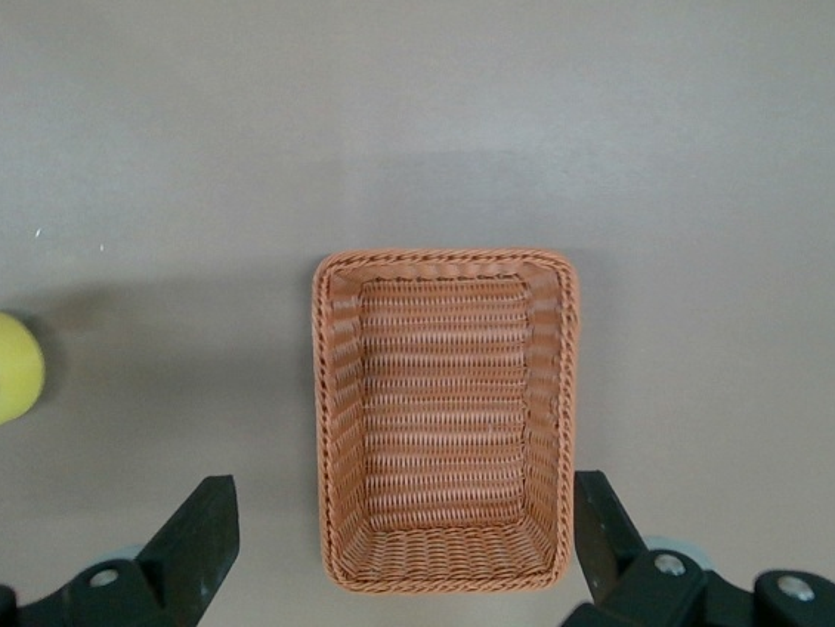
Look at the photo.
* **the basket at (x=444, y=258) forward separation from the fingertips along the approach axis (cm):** 37
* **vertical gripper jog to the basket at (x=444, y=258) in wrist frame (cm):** up by 3
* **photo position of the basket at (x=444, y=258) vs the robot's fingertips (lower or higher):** higher
